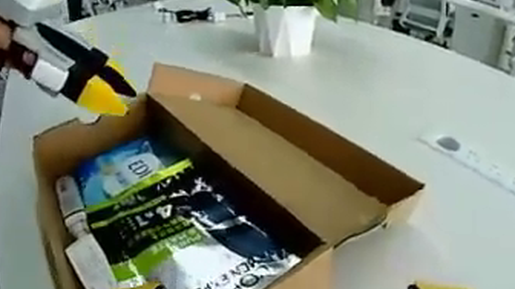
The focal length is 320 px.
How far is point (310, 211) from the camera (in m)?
0.235
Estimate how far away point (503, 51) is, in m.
2.732
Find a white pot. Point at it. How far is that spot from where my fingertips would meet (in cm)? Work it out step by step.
Where the fingertips would meet: at (312, 280), depth ≈ 12.8 cm
White pot: at (285, 29), depth ≈ 69.6 cm
Forward = object depth - fingertip depth = 69.6 - 12.8 = 56.8 cm
Right of the fingertips ≈ -1.0 cm
Down from the fingertips ≈ -32.3 cm
Straight-line distance = √(forward² + right² + down²) = √(56.8² + (-1.0)² + (-32.3)²) = 65.3 cm
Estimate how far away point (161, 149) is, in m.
0.359
